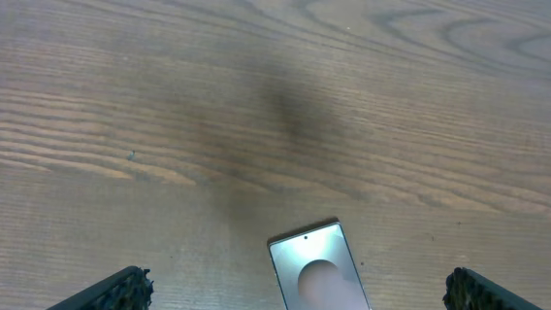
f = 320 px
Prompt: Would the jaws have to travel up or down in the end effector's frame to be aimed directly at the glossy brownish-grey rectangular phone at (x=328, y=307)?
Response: Down.

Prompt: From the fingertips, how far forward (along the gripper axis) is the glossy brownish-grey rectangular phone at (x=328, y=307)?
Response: 0.14 m.

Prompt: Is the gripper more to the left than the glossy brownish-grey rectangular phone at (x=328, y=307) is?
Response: Yes.

